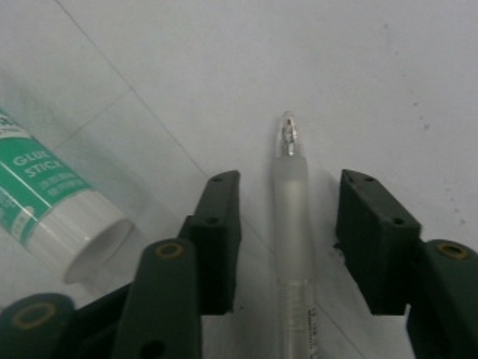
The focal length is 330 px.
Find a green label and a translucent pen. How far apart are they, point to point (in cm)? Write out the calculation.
Green label: at (5, 169), depth ~ 9.0 cm
Translucent pen: at (293, 232), depth ~ 10.3 cm
Offset in the image plane ~ 8.4 cm
Depth offset = 10.3 - 9.0 = 1.3 cm
Straight-line distance = sqrt(offset in the image plane**2 + depth offset**2) = sqrt(8.4**2 + 1.3**2) = 8.5 cm
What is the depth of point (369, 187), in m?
0.084
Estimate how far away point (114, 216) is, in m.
0.095
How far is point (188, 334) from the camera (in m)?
0.048
